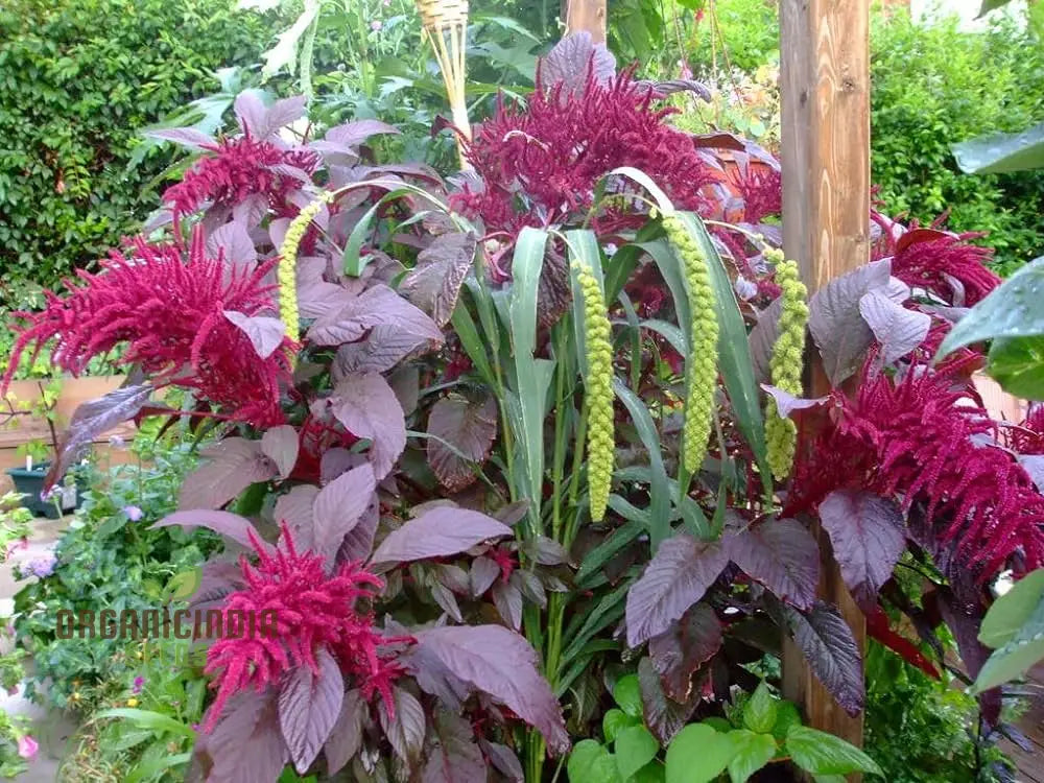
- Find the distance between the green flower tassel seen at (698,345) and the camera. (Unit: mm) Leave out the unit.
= 1067
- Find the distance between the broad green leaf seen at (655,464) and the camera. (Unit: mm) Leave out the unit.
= 1186
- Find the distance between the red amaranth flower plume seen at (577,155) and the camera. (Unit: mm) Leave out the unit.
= 1241
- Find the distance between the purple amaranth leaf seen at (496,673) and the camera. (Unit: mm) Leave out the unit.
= 1035
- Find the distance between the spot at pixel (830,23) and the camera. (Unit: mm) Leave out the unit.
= 1187
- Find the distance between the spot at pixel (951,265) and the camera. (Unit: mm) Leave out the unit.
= 1333
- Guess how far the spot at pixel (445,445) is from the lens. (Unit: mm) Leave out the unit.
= 1209
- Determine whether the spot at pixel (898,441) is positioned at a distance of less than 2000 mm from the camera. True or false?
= true
